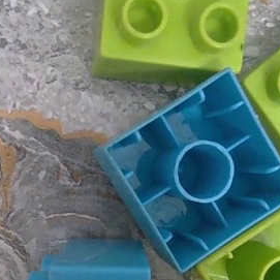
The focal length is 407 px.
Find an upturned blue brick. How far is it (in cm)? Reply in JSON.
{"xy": [198, 182], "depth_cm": 9.5}
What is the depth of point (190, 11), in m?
0.087
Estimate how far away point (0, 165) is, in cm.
10.4
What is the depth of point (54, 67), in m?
0.104
